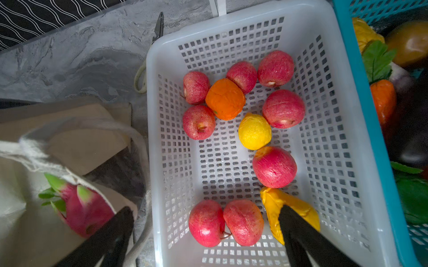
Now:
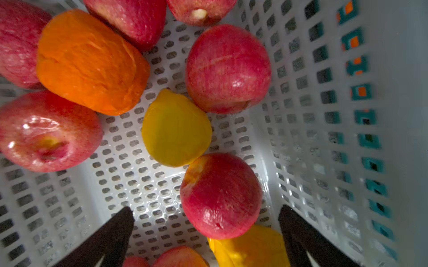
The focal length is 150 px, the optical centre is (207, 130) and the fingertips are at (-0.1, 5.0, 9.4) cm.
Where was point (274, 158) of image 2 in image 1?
[304, 157]
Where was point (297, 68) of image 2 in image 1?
[317, 109]
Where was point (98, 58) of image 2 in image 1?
[234, 96]
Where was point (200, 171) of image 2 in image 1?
[266, 150]
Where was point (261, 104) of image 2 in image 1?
[299, 127]
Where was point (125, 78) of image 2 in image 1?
[239, 104]
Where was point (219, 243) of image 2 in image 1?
[268, 195]
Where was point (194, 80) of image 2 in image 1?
[270, 109]
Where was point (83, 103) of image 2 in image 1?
[221, 111]
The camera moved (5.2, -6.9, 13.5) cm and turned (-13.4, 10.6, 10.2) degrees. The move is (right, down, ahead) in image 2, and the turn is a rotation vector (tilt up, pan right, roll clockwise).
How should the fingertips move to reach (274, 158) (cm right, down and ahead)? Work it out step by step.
In image 1: (304, 157)
Lens distortion: small
With the camera's turn undone = (304, 157) rotated by (13.4, -10.6, -10.2) degrees = (268, 107)
Disparity in y = 107 - 158 = -51 px
Pixels from centre = 107 - 130 = -23 px
Depth = (focal length · move down - pixels from centre · move ahead) / disparity = (150 · (-6.9) - (-23) · 13.5) / (-51) = (-1035 - (-310.5)) / (-51) = -724.5 / (-51) = 14.2 cm
Right of the camera = (x - centre x) · depth / focal length = (274 - 207) · 14.2 / 150 = 6.3 cm
Down from the camera = (y - centre y) · depth / focal length = (158 - 130) · 14.2 / 150 = 2.7 cm
From the fingertips = (right, down, depth) - fingertips = (6.3, 2.7, 14.2) - (-0.1, 5.0, 9.4) = (6.4, -2.3, 4.8) cm
Between the fingers? no
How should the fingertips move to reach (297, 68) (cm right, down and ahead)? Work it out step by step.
In image 1: (317, 109)
Lens distortion: small, but non-square pixels can throw off triangulation
Depth by eye ≈ 9.1 cm
Right of the camera ≈ 5.5 cm
Down from the camera ≈ -3.5 cm
From the fingertips = (right, down, depth) - fingertips = (5.5, -3.5, 9.1) - (-0.1, 5.0, 9.4) = (5.6, -8.5, -0.3) cm
Between the fingers? no
